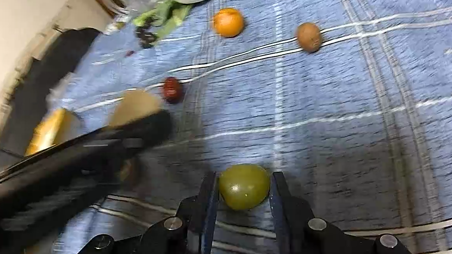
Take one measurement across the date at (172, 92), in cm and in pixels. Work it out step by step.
True size ≈ 2.7 cm
Edges: (172, 76), (172, 104)
Apparent size = 104 - 76 = 28 px
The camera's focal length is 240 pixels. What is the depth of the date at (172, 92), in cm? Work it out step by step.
Depth = focal length · true size / apparent size = 240 · 2.7 / 28 = 23.1 cm
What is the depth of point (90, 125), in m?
0.288
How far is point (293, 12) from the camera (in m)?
0.217
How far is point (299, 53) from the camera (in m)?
0.180
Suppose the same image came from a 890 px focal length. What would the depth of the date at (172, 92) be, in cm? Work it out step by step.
Depth = focal length · true size / apparent size = 890 · 2.7 / 28 = 85.8 cm
